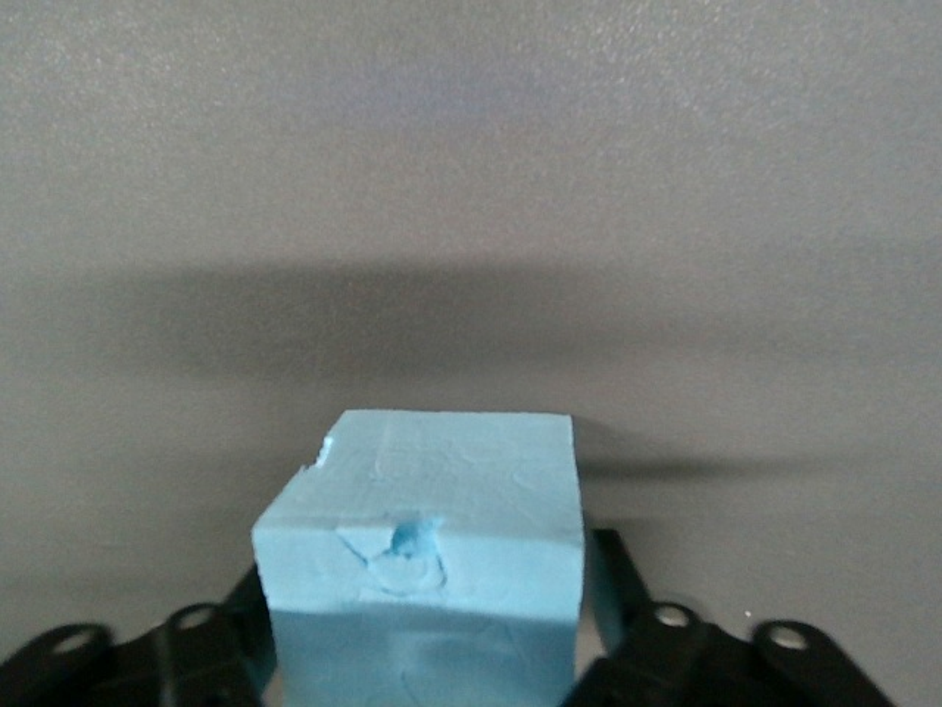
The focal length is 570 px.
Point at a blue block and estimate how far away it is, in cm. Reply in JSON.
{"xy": [420, 553], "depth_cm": 10.7}
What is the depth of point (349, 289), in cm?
14.8
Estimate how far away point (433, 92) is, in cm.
13.2
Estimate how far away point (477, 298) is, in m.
0.15
